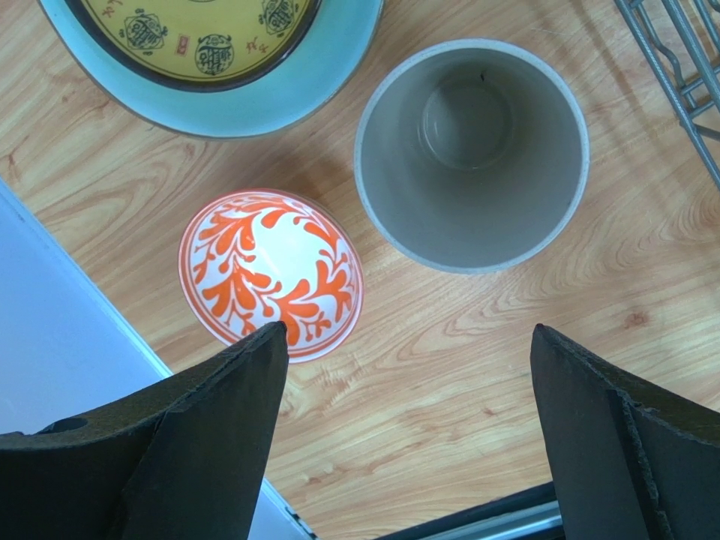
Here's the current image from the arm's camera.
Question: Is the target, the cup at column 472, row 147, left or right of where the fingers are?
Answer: Should be right.

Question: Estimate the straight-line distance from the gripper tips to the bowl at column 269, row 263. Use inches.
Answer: The gap is 8.4 inches.

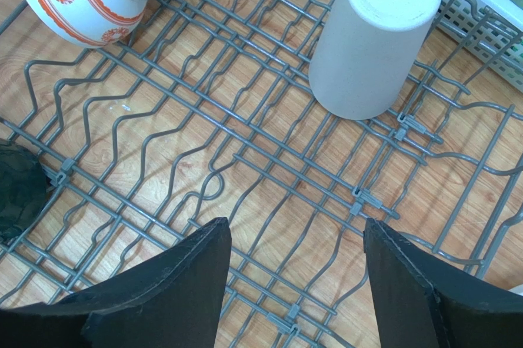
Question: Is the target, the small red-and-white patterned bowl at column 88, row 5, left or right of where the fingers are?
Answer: Should be left.

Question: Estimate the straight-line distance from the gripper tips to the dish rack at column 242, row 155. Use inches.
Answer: The gap is 8.3 inches.

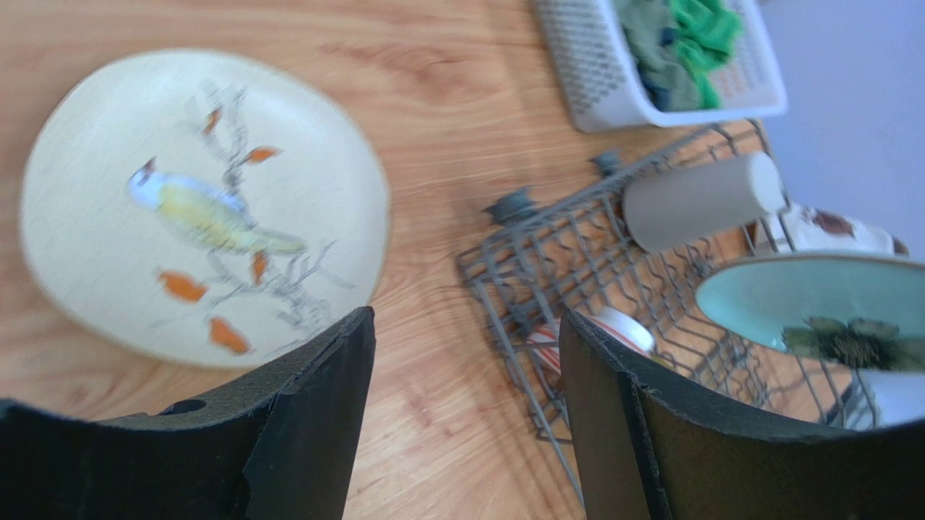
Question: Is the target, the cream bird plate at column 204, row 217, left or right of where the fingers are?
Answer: Should be left.

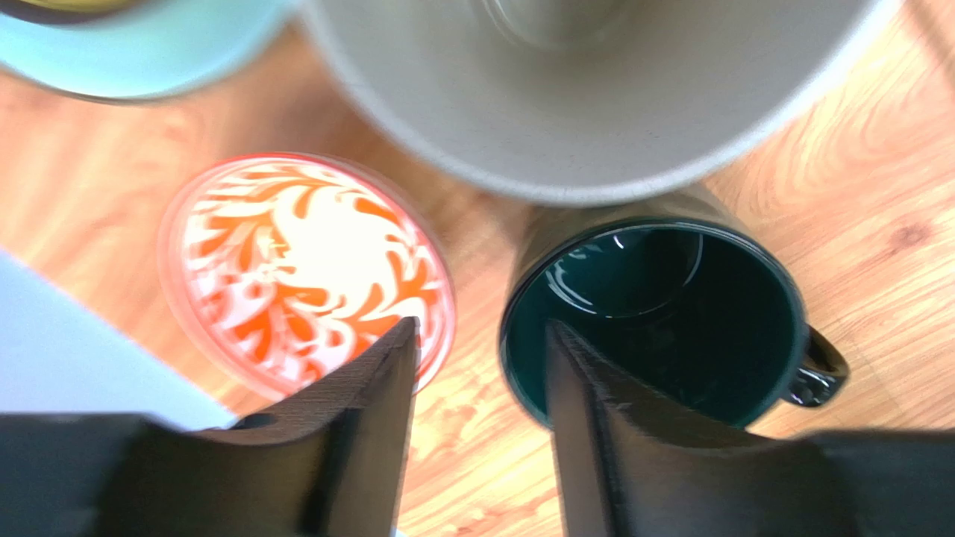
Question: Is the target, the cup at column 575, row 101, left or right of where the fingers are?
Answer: Should be right.

